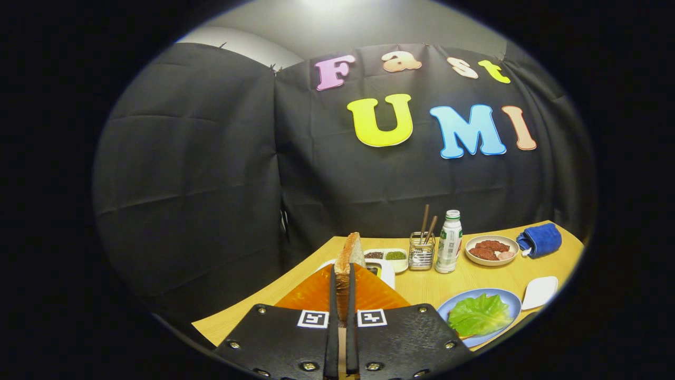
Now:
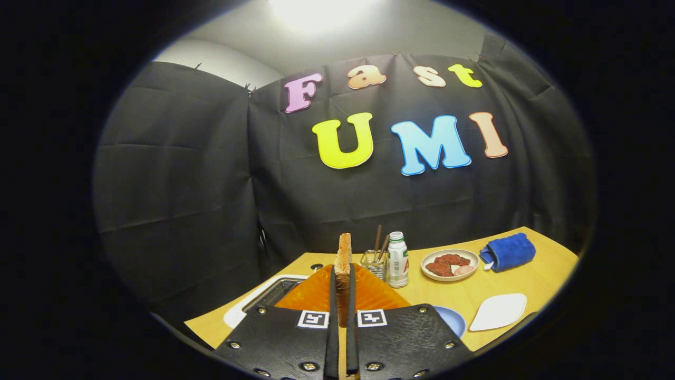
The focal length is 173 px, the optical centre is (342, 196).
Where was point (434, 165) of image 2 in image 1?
[473, 151]
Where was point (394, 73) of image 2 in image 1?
[428, 61]
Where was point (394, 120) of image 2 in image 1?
[432, 104]
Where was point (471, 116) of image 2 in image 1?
[503, 108]
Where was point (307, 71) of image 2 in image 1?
[339, 53]
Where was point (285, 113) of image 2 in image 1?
[316, 91]
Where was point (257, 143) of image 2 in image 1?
[285, 119]
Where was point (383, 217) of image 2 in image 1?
[421, 199]
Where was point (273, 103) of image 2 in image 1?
[303, 81]
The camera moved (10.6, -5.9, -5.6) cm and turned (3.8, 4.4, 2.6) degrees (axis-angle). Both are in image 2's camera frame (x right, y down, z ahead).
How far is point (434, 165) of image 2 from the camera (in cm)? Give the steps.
Same point in image 1: (473, 151)
Lens distortion: too large to triangulate
Depth ≈ 71.7 cm
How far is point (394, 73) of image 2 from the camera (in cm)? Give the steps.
Same point in image 1: (428, 61)
Lens distortion: too large to triangulate
Depth ≈ 72.0 cm
